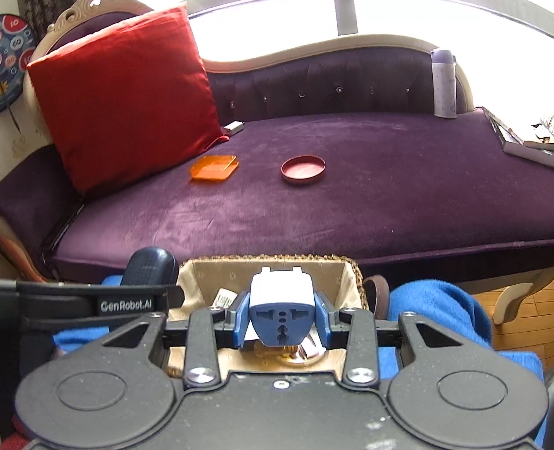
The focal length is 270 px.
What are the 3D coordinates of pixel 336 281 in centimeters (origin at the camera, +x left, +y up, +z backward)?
(-7.4, -7.0, -33.0)

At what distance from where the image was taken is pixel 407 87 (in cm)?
60.8

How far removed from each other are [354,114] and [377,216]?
1.279 ft

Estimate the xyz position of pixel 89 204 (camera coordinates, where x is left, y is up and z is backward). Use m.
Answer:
(0.449, 0.051, -0.545)

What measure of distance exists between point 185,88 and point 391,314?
0.58 meters

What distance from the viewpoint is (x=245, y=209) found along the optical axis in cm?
42.1

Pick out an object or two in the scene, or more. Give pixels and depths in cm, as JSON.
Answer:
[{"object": "case", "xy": [151, 264], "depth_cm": 19.8}, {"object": "basket", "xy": [352, 277], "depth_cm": 29.7}]

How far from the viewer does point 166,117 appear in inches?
20.98

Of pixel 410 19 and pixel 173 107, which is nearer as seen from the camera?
pixel 173 107

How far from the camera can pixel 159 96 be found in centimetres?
50.6

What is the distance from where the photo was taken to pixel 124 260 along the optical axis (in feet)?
1.31

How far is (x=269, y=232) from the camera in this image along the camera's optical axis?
37.7cm

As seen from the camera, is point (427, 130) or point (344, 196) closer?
point (344, 196)

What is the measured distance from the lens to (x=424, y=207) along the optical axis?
35.7cm

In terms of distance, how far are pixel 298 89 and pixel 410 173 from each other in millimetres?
402

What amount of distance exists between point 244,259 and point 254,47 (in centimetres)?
77.9

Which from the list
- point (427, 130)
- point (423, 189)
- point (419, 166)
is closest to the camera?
point (423, 189)

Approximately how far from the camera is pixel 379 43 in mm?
567
